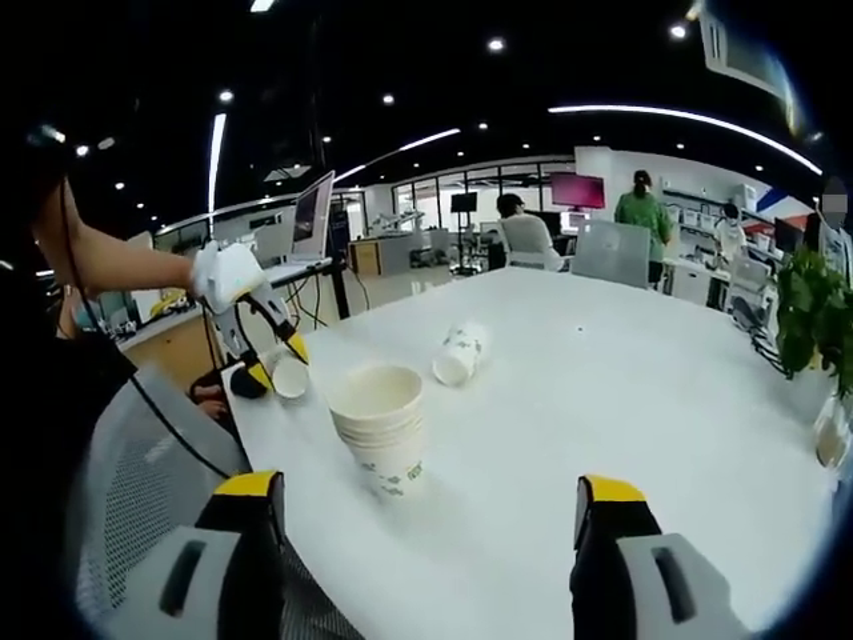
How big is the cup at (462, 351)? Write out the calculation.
True size: about 9.9 cm
Edge pixels: (445, 382), (478, 325)
Size in the image = sqrt((478 - 445)^2 + (382 - 325)^2) = 66 px
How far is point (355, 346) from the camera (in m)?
0.548
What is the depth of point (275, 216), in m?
4.697
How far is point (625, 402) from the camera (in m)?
0.306
